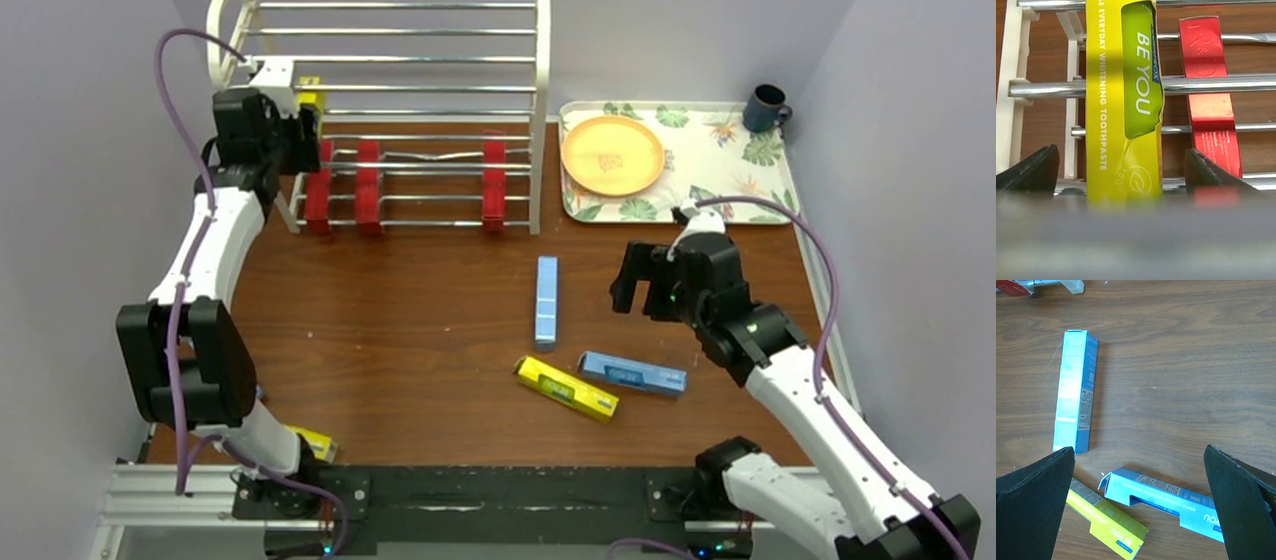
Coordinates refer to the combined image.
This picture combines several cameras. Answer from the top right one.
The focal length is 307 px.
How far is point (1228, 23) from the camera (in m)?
0.39
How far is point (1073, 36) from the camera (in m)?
0.34
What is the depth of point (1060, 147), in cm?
35.9
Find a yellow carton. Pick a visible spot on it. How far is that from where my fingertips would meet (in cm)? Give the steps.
Where the fingertips would meet: at (1120, 153), depth ~ 14.8 cm
Yellow carton: at (1121, 68), depth ~ 13.4 cm
Ahead = object depth - fingertip depth = 13.4 - 14.8 = -1.4 cm
Right of the fingertips ~ 0.1 cm
Down from the fingertips ~ -3.9 cm
Total distance = sqrt(ahead**2 + right**2 + down**2) = sqrt((-1.4)**2 + 0.1**2 + (-3.9)**2) = 4.1 cm
